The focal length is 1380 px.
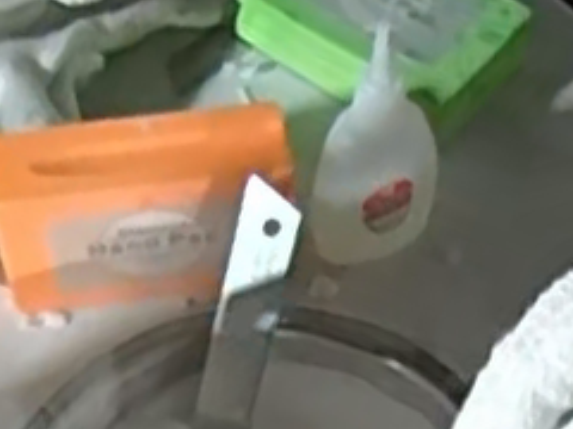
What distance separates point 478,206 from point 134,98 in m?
0.13

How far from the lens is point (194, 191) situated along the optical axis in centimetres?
42.0

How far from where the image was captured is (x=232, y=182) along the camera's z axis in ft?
1.38

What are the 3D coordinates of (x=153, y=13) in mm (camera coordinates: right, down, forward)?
(-48, -74, 503)

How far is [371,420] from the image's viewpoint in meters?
0.41

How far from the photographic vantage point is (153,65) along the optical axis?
0.51 m

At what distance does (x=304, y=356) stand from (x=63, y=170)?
0.09m

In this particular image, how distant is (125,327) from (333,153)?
0.306 feet

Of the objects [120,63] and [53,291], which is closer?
[53,291]

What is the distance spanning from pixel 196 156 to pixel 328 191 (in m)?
0.04

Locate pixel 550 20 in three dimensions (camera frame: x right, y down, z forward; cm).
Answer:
(10.2, -7.5, 52.8)

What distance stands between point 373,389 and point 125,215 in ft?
0.30

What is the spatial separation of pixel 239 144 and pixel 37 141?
0.06 meters

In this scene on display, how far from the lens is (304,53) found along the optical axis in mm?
504

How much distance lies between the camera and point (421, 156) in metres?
0.44

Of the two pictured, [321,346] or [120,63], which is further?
[120,63]

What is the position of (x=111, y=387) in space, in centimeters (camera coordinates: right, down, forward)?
(-5.1, 5.0, 40.1)

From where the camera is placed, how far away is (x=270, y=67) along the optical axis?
517 millimetres

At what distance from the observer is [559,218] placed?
1.590ft

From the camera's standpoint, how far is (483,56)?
483 mm
